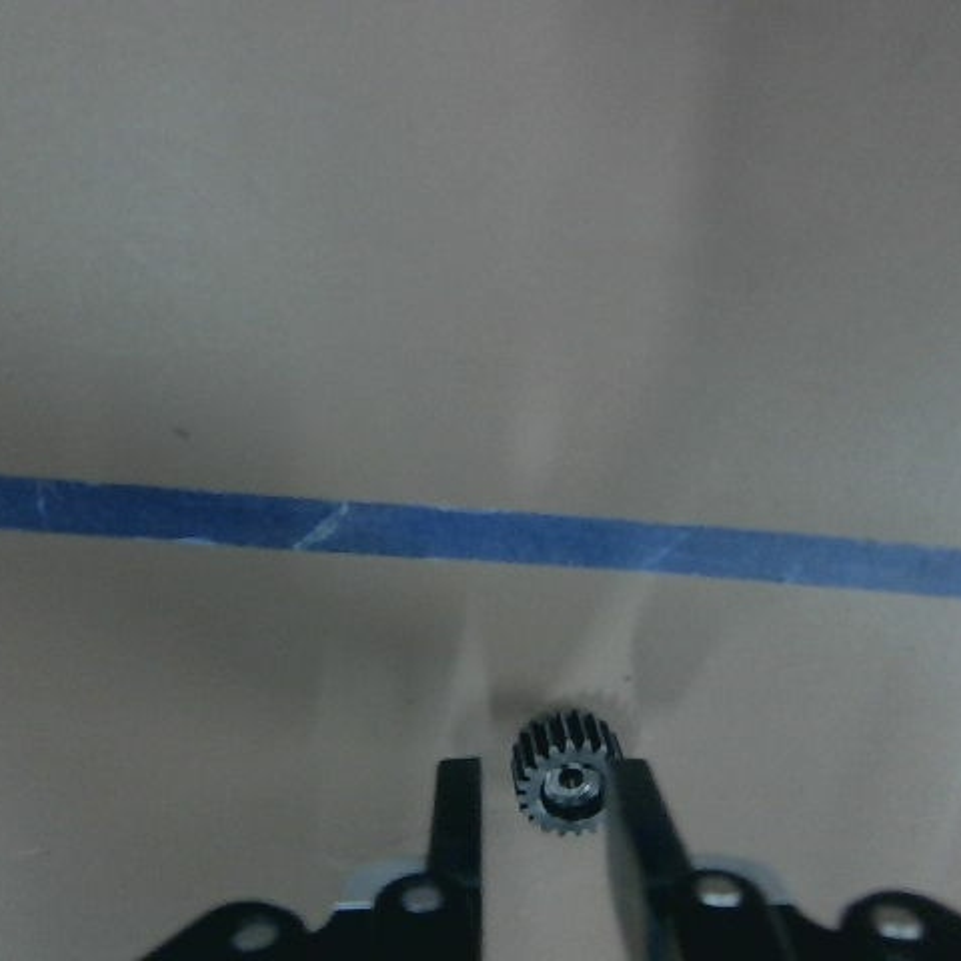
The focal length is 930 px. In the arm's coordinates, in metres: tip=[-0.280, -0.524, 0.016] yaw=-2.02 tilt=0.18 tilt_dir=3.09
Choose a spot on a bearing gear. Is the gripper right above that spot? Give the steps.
Bearing gear: at (571, 771)
Where the gripper would land: (536, 785)
Offset right in the image ≈ 0.008 m
Offset up in the image ≈ -0.002 m
Image right, in the arm's axes = (cos(yaw), sin(yaw)) = (cos(-2.02), sin(-2.02)) = (-0.434, -0.901)
Image up, in the arm's axes = (-sin(yaw), cos(yaw)) = (0.901, -0.434)
Move = offset right * image right + offset up * image up = 0.008 * (-0.434, -0.901) + (-0.002) * (0.901, -0.434) = (-0.005, -0.006) m
Goal = tip + move = (-0.280, -0.524) + (-0.005, -0.006) = (-0.285, -0.530) m
Distance to move = sqrt((-0.005)^2 + (-0.006)^2) = 0.008 m
Lined up (within 0.02 m)? 0.008 < 0.02, so yes
